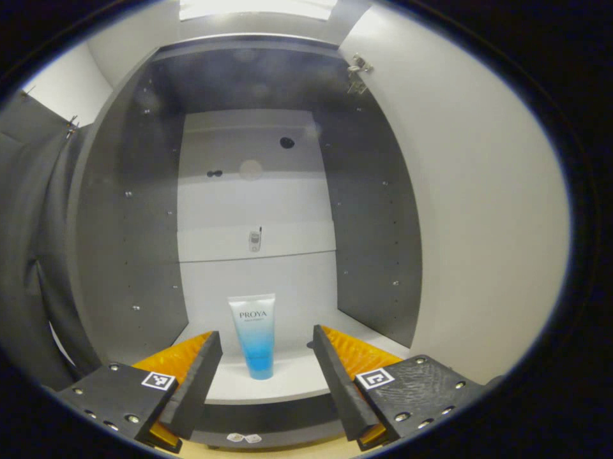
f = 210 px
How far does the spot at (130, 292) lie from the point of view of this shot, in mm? Roughly 172 millimeters
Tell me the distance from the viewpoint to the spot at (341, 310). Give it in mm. Roughly 464 millimeters
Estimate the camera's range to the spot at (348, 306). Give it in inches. Roughly 17.1 inches
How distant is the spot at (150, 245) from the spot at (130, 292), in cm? Roughly 10.9 centimeters
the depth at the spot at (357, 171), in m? Roughly 0.373 meters
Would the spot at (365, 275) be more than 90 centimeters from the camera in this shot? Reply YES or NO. NO
